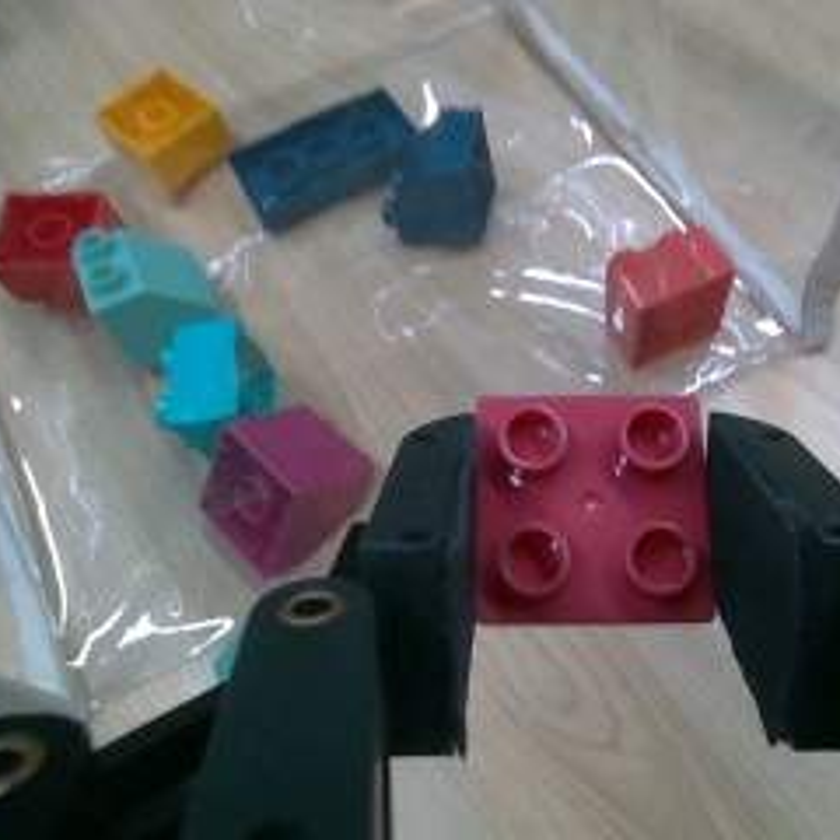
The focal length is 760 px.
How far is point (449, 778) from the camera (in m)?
0.188
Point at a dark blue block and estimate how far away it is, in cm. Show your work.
Location: (334, 152)
Edges: (250, 194), (408, 119)
Size in pixels = √((408 - 250)² + (194 - 119)²) = 175 px
Physical size ≈ 6.2 cm
Distance = focal length × physical size / size in pixels = 760 × 6.2 / 175 = 26.9 cm
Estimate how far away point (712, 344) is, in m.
0.241
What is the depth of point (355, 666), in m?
0.062
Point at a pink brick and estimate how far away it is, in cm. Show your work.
Location: (593, 516)
Edges: (595, 397), (595, 621)
Size in pixels = 621 - 397 = 224 px
Physical size ≈ 3.2 cm
Distance = focal length × physical size / size in pixels = 760 × 3.2 / 224 = 10.9 cm
